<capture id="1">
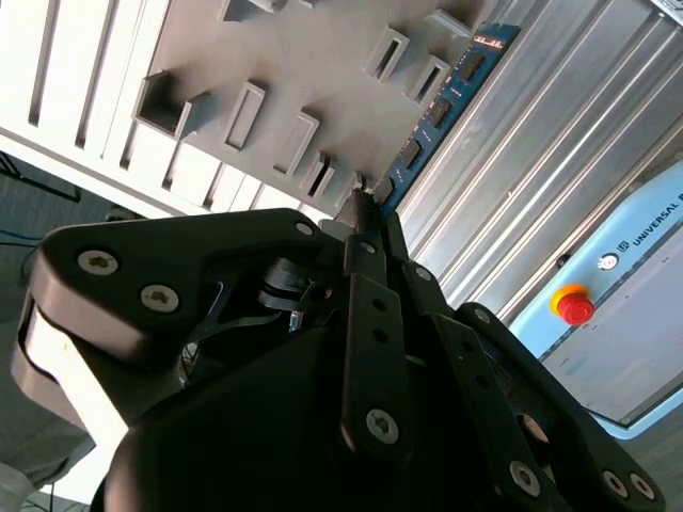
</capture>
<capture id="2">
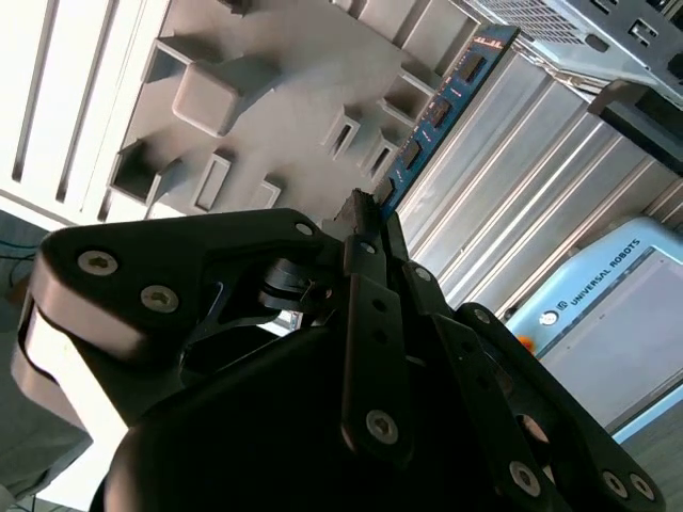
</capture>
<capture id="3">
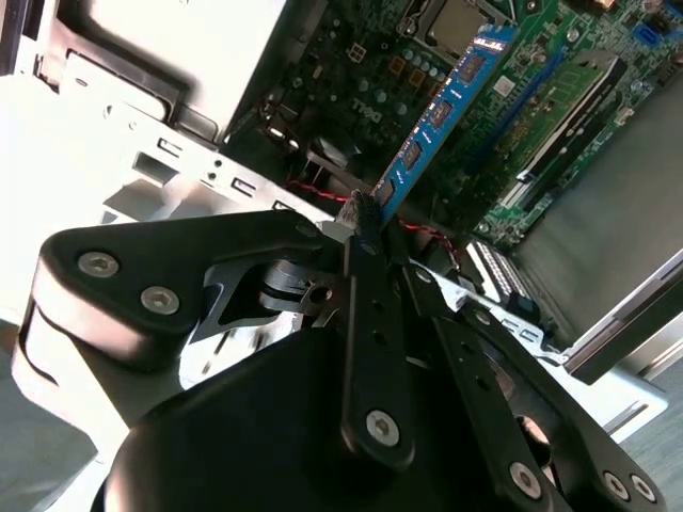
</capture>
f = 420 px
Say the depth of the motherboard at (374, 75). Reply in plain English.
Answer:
That's 31.8 cm.
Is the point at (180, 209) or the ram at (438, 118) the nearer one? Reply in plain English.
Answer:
the ram at (438, 118)
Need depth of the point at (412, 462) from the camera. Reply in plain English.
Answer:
Its depth is about 7.1 cm.
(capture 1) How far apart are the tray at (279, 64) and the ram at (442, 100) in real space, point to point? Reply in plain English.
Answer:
About 21.5 cm apart.
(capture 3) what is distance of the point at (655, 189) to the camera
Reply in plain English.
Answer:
That's 28.1 cm.
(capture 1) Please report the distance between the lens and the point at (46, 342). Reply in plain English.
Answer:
Roughly 7.8 cm.
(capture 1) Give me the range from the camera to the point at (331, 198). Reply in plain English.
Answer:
About 38.1 cm from the camera.
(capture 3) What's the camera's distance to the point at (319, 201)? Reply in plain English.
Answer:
Somewhere near 21.3 cm.
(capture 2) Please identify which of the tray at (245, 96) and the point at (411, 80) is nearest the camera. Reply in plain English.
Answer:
That's the tray at (245, 96).
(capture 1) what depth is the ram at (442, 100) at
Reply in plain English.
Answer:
Close to 15.1 cm.
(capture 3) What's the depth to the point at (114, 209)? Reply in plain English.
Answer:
The depth is 34.9 cm.
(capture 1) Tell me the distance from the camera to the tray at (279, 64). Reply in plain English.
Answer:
It's about 32.7 cm away.
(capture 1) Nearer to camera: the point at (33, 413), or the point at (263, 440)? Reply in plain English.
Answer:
Should be the point at (263, 440).
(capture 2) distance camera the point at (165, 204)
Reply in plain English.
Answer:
38.9 cm, roughly.
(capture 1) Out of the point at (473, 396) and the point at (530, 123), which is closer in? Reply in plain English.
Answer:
I'd say the point at (473, 396).
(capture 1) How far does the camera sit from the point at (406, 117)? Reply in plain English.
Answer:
Roughly 34.5 cm from the viewpoint.
